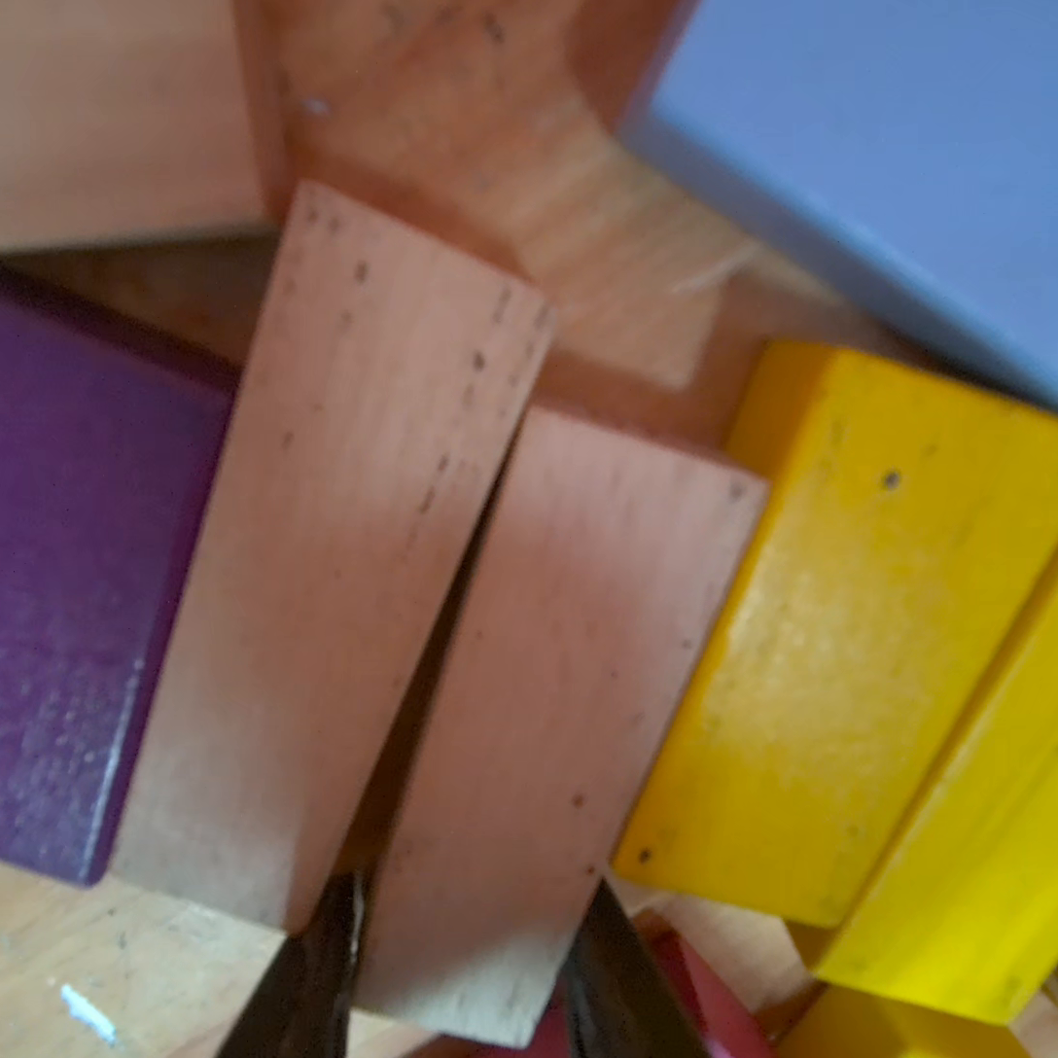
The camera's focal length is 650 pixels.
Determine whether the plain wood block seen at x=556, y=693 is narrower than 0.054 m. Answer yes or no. Yes.
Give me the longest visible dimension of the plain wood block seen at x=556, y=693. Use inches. Approximately 2.8 in.
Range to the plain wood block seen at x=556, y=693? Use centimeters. Approximately 6.9 cm.
